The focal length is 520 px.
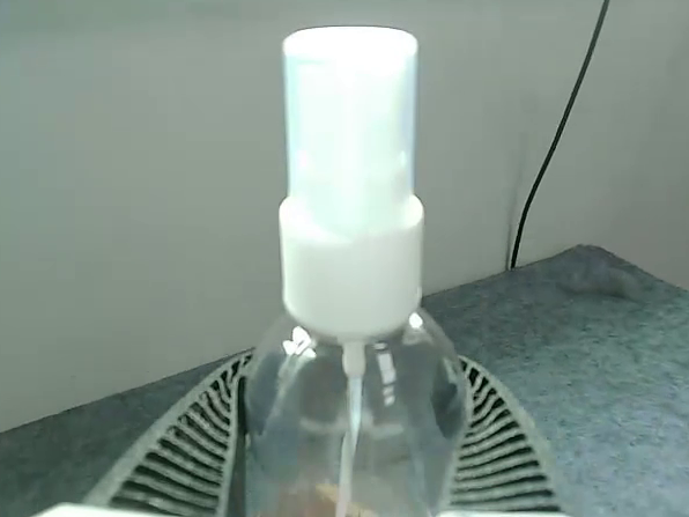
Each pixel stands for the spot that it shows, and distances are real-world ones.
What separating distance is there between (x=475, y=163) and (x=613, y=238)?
0.171 m

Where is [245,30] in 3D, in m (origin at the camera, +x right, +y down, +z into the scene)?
(-0.053, -0.122, 0.281)

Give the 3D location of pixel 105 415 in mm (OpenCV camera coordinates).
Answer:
(-139, 92, 305)

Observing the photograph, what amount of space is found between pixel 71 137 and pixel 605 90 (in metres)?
0.360

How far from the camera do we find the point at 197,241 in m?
0.311

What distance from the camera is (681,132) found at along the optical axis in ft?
1.431

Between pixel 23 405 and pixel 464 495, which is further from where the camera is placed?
pixel 23 405

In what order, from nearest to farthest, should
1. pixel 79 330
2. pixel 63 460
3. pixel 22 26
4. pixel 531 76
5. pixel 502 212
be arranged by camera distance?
1. pixel 22 26
2. pixel 63 460
3. pixel 79 330
4. pixel 531 76
5. pixel 502 212

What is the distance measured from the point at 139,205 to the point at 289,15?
13.3 cm

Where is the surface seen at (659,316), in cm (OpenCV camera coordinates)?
(20.6, 3.8, 34.1)

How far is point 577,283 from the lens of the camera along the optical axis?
15.30 inches

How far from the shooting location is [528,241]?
417 mm

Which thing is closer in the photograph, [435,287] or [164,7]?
[164,7]

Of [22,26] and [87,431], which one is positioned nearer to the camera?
[22,26]

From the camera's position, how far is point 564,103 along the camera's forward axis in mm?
380

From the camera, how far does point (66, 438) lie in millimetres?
291

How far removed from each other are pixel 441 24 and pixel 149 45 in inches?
6.74

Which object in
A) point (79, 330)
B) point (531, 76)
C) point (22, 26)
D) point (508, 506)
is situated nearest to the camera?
point (508, 506)

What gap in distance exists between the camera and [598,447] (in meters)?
0.249

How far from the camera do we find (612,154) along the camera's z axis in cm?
41.6

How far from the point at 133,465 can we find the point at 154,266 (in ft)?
0.781

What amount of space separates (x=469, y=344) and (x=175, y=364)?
189mm

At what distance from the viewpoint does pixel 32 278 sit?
0.926ft
